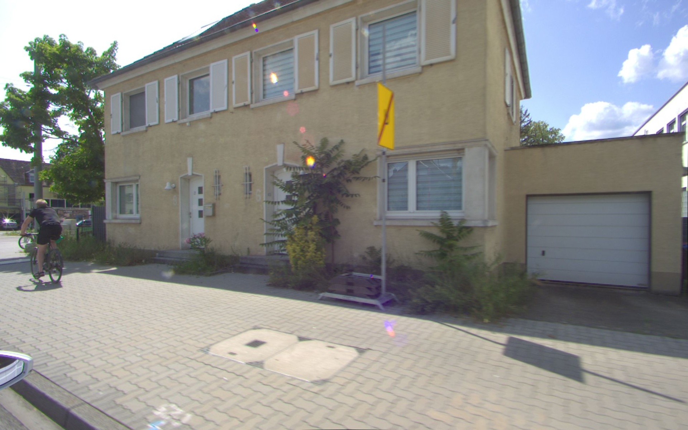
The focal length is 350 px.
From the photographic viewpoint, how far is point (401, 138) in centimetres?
718

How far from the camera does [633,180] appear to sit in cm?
774

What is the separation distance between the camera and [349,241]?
7832 millimetres

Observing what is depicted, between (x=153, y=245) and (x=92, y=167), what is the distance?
22.6ft

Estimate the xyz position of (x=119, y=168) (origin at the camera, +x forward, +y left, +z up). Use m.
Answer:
(12.49, 7.99, 1.80)

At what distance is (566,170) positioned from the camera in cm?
837

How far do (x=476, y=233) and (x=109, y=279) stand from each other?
25.3ft

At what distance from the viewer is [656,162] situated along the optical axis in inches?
297

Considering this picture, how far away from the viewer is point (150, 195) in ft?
38.0

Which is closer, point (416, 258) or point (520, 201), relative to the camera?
point (416, 258)

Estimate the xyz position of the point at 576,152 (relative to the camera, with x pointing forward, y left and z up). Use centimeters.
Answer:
(826, -544, 156)

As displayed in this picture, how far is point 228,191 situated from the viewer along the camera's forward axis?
977 cm

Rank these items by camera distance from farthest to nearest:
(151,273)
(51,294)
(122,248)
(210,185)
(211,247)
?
(122,248) → (210,185) → (211,247) → (151,273) → (51,294)

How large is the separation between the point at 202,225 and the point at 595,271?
10.7 meters

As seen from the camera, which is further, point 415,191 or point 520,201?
point 520,201

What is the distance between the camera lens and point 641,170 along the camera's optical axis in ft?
25.2

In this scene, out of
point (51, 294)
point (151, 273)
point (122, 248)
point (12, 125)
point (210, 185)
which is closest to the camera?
point (51, 294)

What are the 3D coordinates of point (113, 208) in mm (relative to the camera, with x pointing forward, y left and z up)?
(12782, 8379, 444)

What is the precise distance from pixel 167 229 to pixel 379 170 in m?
7.45

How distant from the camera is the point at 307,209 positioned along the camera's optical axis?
7.33 metres

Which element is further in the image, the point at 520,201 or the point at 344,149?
the point at 520,201

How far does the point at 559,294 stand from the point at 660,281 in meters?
2.27

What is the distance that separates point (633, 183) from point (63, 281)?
12.4m
